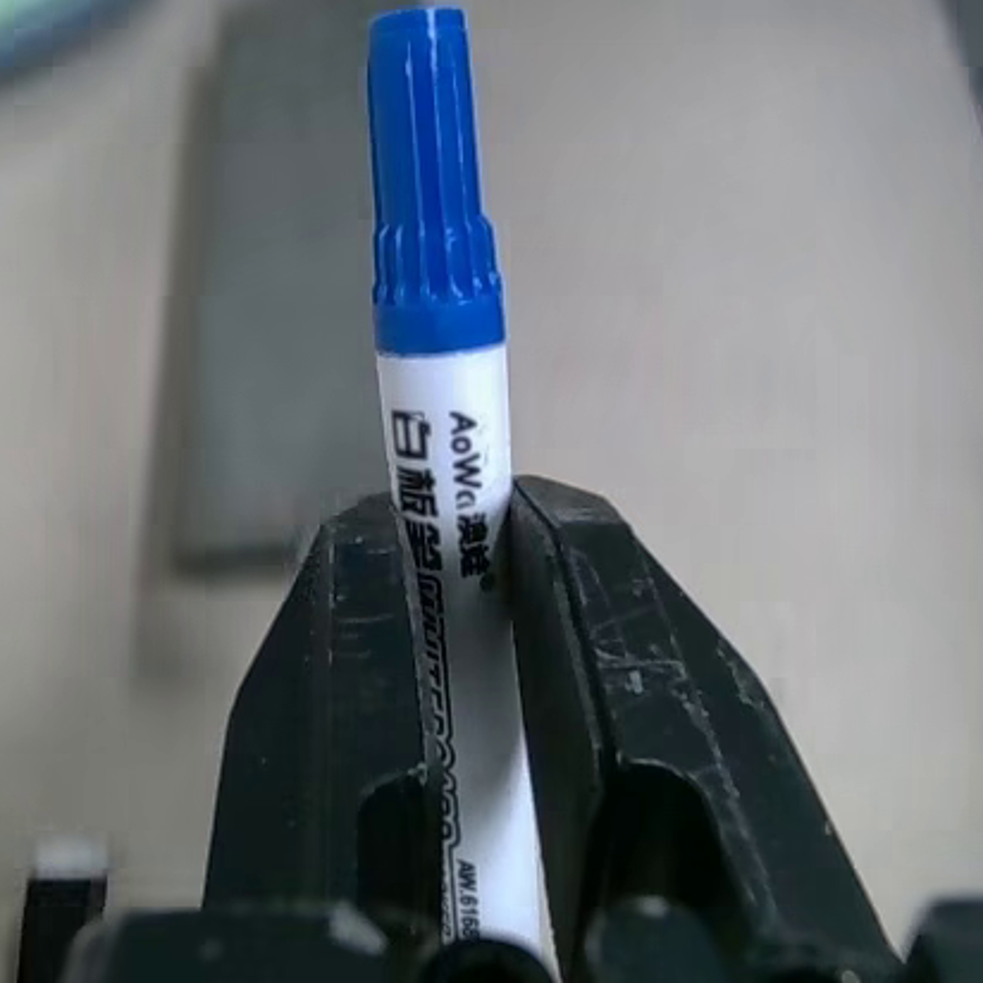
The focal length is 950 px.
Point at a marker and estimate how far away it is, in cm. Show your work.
Position in the image: (440, 316)
Edge pixels: (392, 483), (511, 476)
Size in pixels = sqrt((511 - 392)^2 + (483 - 476)^2) = 119 px
Physical size: about 1.2 cm
Depth = focal length * physical size / size in pixels = 950 * 1.2 / 119 = 9.6 cm
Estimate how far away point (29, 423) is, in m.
0.222
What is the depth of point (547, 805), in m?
0.075
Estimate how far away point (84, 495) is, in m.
0.213
